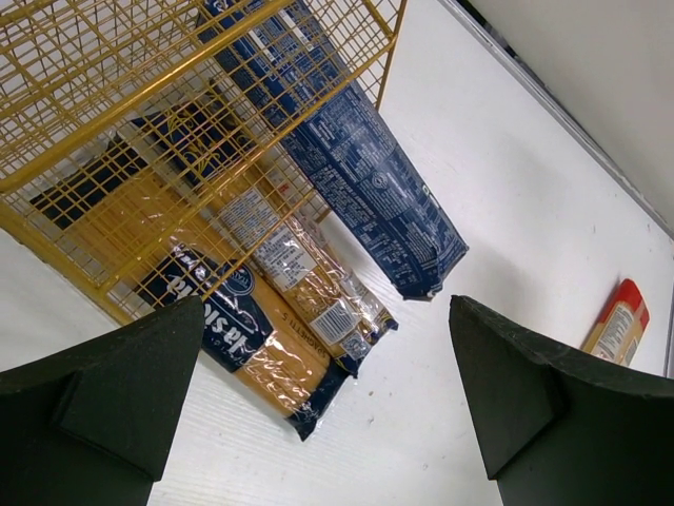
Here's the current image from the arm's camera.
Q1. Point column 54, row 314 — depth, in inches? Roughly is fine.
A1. 12 in.

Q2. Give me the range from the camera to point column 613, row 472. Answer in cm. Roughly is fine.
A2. 6 cm.

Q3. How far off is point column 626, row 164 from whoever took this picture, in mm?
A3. 721 mm.

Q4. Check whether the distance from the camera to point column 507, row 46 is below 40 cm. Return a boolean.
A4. False

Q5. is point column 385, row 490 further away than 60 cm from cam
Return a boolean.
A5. False

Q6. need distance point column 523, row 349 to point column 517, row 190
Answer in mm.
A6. 538 mm.

